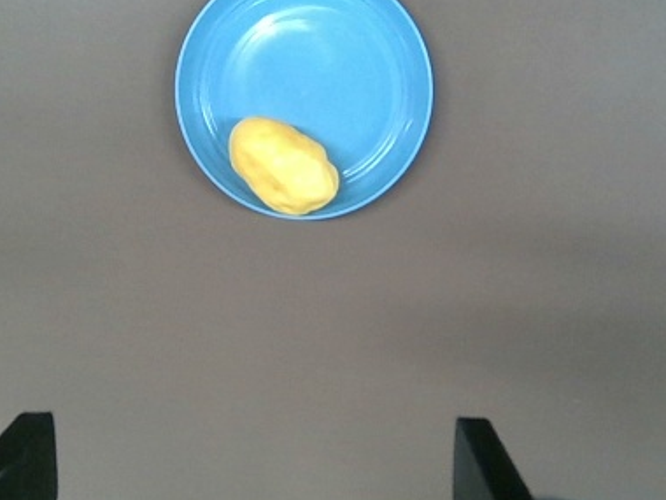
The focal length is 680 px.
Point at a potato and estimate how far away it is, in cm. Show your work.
Location: (281, 165)
Endpoints: (240, 121), (325, 206)
Size in pixels = sqrt((325 - 240)**2 + (206 - 121)**2) = 120 px
Actual size ~ 9.2 cm
Depth = focal length * actual size / size in pixels = 680 * 9.2 / 120 = 52.1 cm
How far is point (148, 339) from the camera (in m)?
0.593
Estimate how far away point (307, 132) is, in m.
0.543
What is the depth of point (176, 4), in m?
0.542
